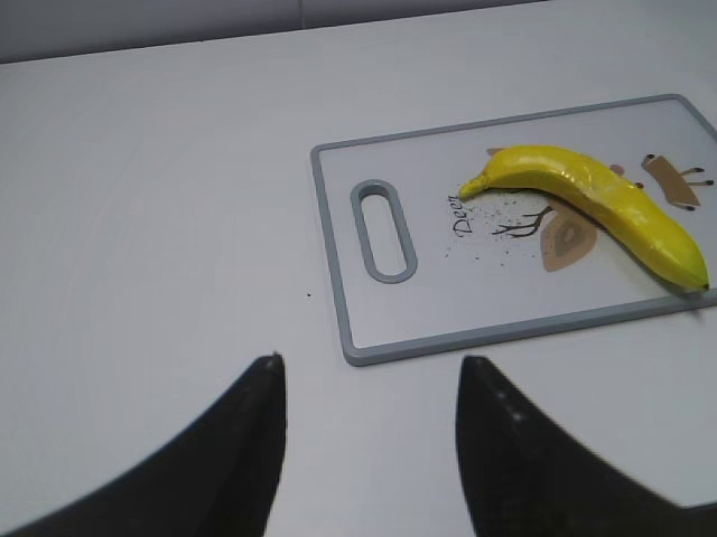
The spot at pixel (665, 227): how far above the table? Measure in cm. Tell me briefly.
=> It's 3.9 centimeters up.
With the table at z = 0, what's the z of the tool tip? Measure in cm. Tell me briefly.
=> The drop is 22.5 centimeters.
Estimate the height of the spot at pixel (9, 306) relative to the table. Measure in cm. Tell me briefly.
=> It's 0.0 centimeters up.
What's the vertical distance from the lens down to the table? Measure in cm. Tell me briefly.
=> It's 33.9 centimeters up.
